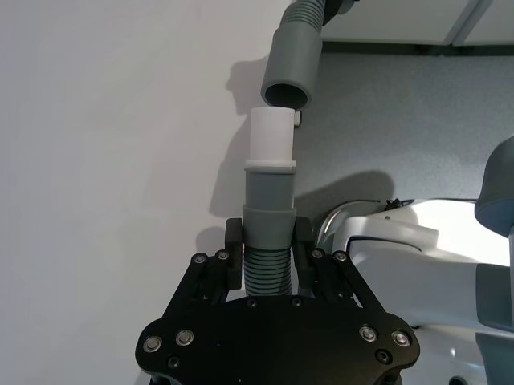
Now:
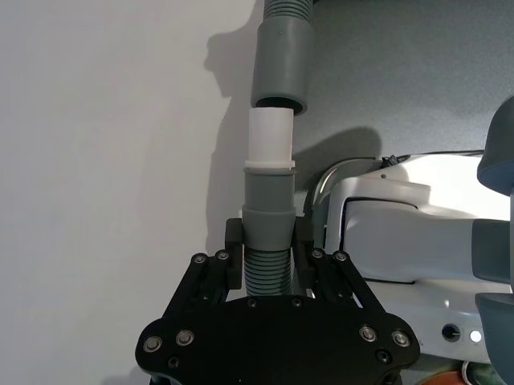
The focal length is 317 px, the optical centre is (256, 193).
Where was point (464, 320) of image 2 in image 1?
[471, 372]
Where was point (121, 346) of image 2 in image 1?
[121, 352]
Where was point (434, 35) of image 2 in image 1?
[438, 90]
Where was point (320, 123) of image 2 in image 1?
[327, 165]
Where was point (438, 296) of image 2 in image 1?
[443, 343]
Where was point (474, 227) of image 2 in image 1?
[477, 270]
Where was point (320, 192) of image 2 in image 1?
[325, 231]
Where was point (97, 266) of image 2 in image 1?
[106, 272]
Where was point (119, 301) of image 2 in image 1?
[123, 307]
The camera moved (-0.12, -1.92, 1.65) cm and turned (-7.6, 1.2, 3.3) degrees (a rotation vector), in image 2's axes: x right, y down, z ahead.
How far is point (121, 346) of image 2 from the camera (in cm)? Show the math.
In image 1: (121, 352)
Lens distortion: small
Without the rotation = (121, 352) rotated by (7.6, -1.2, -3.3) degrees = (129, 311)
Disparity in y = 311 − 346 = -35 px
Pixels from centre = 311 − 193 = 118 px
Depth = (focal length × move down − pixels from centre × move ahead) ÷ disparity = (317 × (-1.92) − 118 × 1.65) ÷ (-35) = (-608.64 − 194.7) ÷ (-35) = -803.34 ÷ (-35) = 23.0 cm
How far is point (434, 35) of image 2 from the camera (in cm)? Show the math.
In image 1: (438, 90)
Lens distortion: small
Without the rotation = (438, 90) rotated by (7.6, -1.2, -3.3) degrees = (431, 32)
Disparity in x = 431 − 434 = -3 px, too small to triangulate
Estimated depth ≈ 103.5 cm
